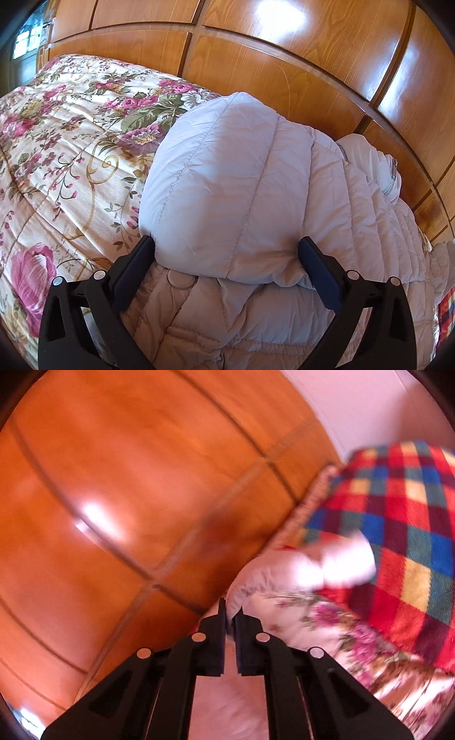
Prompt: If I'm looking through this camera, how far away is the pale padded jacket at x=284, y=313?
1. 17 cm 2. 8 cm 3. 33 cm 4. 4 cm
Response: 2.

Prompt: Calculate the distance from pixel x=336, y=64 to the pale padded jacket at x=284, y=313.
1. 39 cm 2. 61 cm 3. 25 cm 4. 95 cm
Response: 1.

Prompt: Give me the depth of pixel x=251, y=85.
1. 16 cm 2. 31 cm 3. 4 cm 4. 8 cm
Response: 2.

